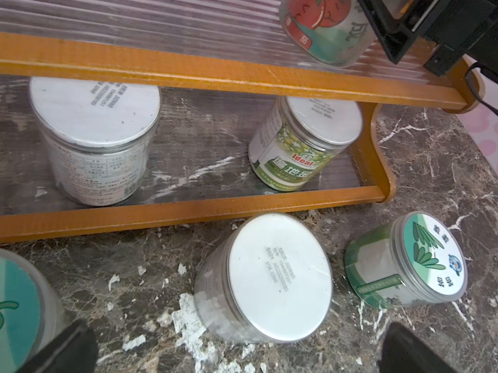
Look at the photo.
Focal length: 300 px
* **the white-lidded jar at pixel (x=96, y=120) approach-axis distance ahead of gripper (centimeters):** 12.5
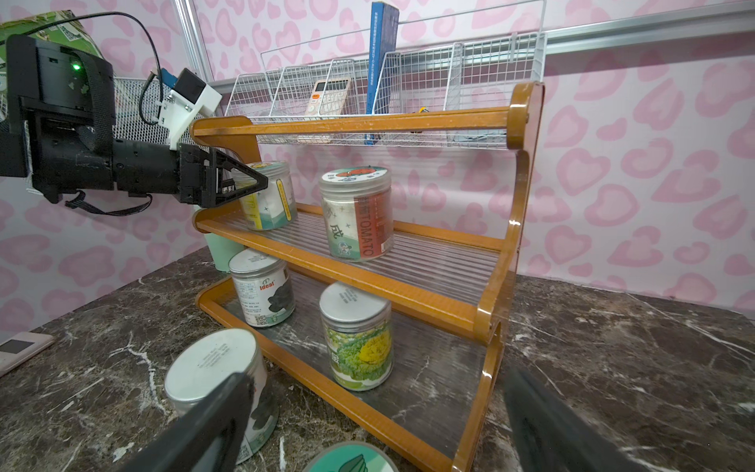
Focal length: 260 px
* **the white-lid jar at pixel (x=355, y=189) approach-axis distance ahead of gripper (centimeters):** 20.2
